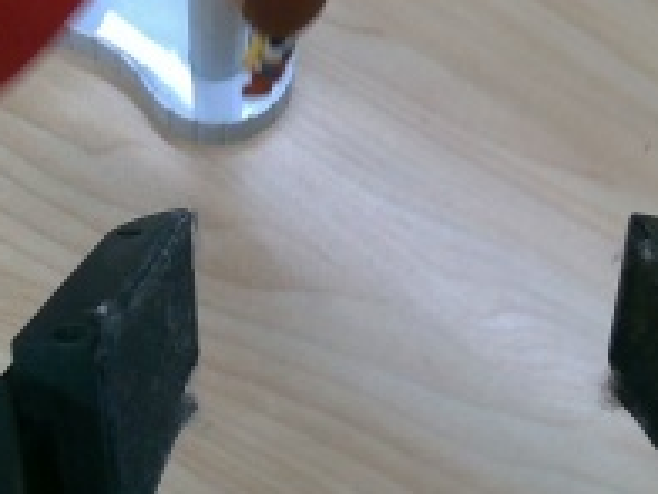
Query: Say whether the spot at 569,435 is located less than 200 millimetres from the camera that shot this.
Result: No
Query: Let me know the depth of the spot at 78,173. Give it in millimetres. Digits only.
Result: 265
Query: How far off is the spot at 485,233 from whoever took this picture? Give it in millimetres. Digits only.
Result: 282
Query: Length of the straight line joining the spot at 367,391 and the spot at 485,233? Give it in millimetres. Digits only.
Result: 77
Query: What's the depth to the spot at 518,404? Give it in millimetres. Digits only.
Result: 266
